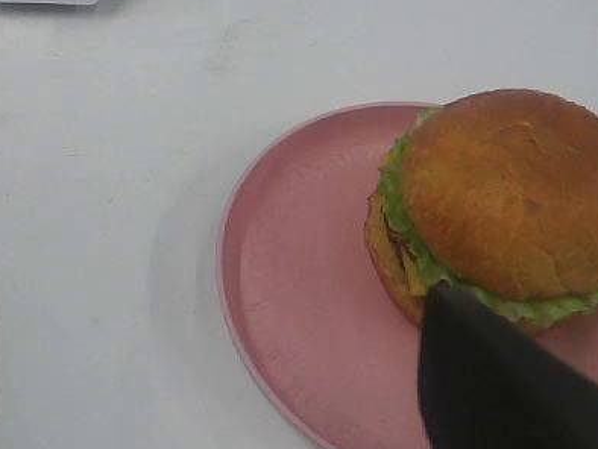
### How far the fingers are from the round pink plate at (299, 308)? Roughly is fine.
Distance is 27 centimeters.

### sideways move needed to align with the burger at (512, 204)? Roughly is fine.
Looks like 13 centimeters right.

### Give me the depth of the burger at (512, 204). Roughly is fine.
Its depth is about 31 centimeters.

